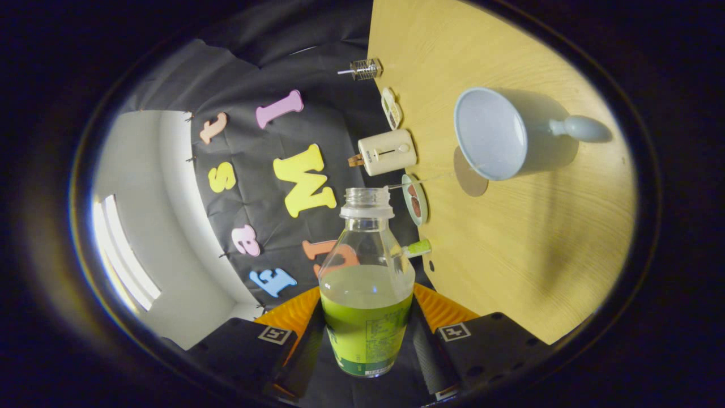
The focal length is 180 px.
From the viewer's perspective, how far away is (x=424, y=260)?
0.870 meters

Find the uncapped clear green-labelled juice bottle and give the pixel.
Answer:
(367, 306)

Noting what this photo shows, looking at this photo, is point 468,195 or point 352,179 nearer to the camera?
point 468,195

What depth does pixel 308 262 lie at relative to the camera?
3.262 feet

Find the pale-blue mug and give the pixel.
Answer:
[498,135]

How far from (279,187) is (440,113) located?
2.770 feet

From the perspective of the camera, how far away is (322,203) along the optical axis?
0.888m

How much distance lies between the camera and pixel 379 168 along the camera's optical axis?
54.8cm

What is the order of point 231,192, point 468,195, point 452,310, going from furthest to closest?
1. point 231,192
2. point 468,195
3. point 452,310

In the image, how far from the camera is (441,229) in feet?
1.836

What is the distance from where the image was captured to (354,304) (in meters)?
0.088

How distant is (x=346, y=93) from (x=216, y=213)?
123.4 centimetres

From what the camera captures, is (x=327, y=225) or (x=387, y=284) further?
(x=327, y=225)

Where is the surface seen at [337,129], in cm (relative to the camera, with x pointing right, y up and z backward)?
(-13.9, 42.0, -77.3)

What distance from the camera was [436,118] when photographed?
36.0cm

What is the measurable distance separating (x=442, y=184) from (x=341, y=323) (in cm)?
46.8

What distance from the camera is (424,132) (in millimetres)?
457

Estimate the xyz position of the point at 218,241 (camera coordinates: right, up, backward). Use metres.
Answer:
(-1.177, -0.305, -1.049)

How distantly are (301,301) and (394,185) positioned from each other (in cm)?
76.8
